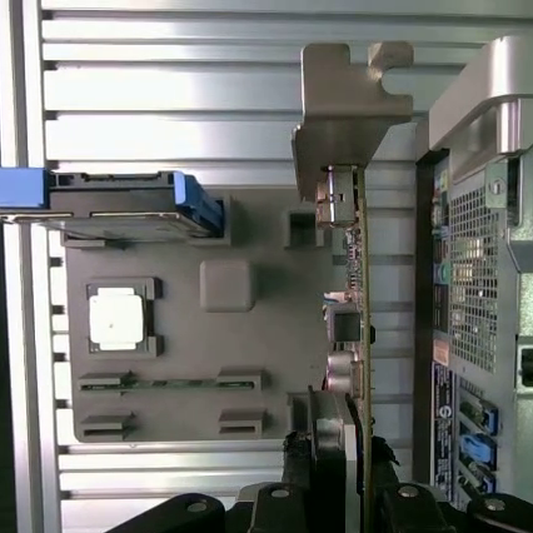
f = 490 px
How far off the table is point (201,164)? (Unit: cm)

~0.0 cm

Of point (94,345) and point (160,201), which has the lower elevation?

point (94,345)

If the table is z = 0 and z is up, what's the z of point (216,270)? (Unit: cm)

~13.9 cm

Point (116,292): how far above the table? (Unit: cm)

~1.9 cm

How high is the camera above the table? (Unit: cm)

~40.7 cm

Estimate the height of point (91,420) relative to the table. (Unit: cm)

~1.9 cm

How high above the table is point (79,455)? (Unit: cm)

~0.0 cm

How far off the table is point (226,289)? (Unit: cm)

~13.9 cm

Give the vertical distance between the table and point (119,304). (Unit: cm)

~2.0 cm

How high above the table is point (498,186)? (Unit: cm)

~14.1 cm

